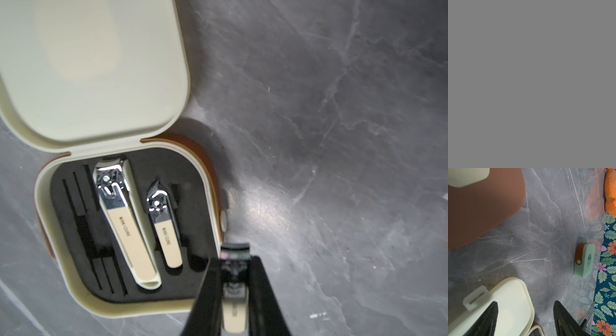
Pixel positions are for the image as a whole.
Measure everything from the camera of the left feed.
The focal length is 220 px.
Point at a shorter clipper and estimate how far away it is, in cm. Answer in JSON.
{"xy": [165, 225], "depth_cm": 13.2}
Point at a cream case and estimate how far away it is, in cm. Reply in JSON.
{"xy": [126, 308], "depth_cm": 15.0}
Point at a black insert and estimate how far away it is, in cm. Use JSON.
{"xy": [194, 175], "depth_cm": 12.3}
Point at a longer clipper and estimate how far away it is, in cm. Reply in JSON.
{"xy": [123, 222], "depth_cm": 13.0}
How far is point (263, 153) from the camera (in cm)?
13.5
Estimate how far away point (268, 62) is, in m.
0.122
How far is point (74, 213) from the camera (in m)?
0.135
